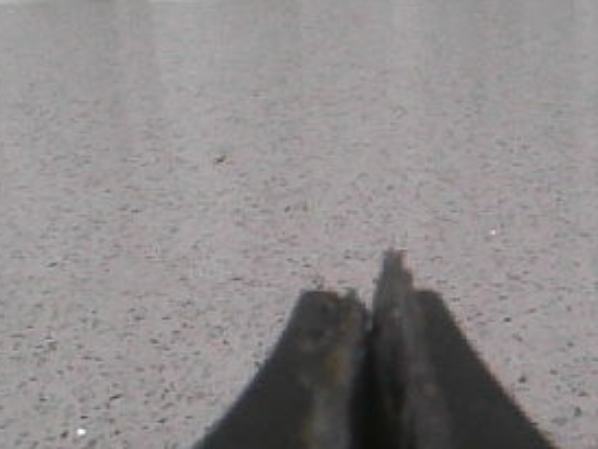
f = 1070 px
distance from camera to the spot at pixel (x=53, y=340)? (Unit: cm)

Roughly 33.9cm.

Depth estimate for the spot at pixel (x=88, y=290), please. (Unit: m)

Roughly 0.367m.

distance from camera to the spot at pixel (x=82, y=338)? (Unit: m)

Roughly 0.339m.

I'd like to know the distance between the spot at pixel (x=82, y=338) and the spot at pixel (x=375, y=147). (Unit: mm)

Roughly 181mm.

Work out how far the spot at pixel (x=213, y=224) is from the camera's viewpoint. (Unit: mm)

Roughly 409mm.

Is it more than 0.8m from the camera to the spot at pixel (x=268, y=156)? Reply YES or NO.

NO.

